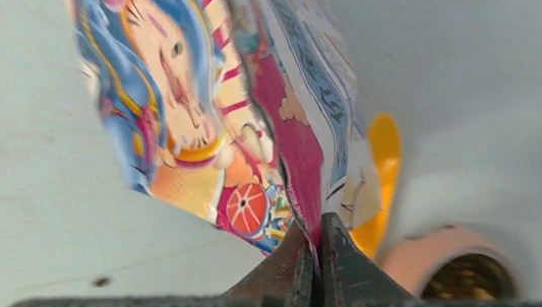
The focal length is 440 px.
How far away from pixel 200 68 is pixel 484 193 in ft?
1.301

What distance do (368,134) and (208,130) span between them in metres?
0.282

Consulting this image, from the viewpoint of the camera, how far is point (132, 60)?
22.0 cm

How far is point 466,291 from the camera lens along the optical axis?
0.411 metres

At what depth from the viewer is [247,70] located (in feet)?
0.470

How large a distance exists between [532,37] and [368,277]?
1.661ft

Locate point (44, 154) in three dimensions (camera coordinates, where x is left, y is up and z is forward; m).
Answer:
(0.180, -0.001, 0.372)

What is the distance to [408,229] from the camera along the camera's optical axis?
1.434 ft

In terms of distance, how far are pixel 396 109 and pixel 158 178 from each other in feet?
0.948

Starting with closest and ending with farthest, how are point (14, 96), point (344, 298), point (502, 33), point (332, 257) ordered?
point (344, 298)
point (332, 257)
point (14, 96)
point (502, 33)

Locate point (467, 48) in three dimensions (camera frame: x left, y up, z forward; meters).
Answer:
(-0.213, 0.114, 0.457)

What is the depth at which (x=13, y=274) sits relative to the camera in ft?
1.199

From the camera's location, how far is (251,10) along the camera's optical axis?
0.507ft

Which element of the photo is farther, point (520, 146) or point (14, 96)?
point (520, 146)

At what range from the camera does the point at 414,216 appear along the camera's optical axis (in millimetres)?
438

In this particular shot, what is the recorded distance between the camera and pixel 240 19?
0.489ft

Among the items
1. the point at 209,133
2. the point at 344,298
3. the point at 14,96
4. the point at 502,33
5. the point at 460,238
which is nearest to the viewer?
the point at 344,298

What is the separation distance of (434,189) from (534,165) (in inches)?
5.39

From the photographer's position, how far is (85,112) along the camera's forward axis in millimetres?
380

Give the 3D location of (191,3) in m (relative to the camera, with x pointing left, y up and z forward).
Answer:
(0.028, 0.054, 0.163)

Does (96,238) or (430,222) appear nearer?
(96,238)

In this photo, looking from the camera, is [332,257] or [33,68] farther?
[33,68]

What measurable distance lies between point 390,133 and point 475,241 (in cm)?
13.7
